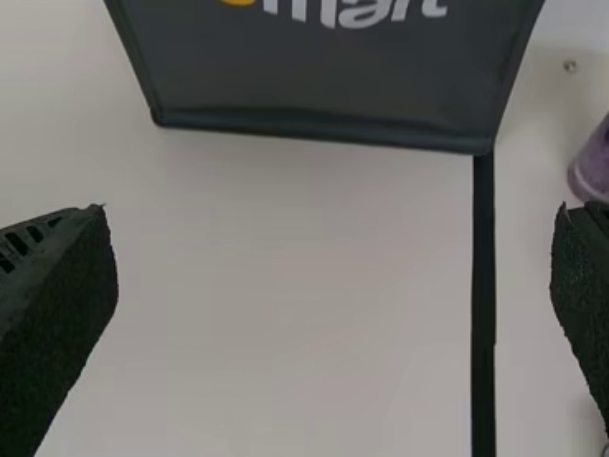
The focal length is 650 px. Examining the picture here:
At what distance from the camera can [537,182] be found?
1.773 ft

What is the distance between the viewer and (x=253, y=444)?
0.465 meters

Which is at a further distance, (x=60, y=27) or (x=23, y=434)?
(x=60, y=27)

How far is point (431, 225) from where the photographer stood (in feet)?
1.729

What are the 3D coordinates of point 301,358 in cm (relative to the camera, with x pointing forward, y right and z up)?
(48.7, -0.1, -9.5)

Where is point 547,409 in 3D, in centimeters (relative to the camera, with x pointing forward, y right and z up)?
(46.8, 17.8, -13.3)

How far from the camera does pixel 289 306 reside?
0.503 m

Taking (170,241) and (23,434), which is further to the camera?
(170,241)

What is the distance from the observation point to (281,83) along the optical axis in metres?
0.476

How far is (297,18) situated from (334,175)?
17.8 centimetres

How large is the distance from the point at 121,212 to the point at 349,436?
249mm

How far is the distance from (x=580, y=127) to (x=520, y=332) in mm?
203

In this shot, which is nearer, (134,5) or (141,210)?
(134,5)

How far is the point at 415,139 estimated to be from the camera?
0.538 metres

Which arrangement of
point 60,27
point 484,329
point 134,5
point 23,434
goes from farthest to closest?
point 60,27, point 484,329, point 134,5, point 23,434

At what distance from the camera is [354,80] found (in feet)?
1.504

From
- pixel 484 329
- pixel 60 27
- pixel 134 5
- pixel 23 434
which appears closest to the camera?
pixel 23 434

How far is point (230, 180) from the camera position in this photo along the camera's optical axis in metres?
0.546

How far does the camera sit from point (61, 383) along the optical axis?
101 mm

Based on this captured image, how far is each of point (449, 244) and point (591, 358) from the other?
43.2 cm

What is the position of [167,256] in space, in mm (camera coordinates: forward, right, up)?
(521, -105, -21)

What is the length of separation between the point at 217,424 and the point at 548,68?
426mm

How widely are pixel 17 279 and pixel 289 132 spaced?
0.462 metres
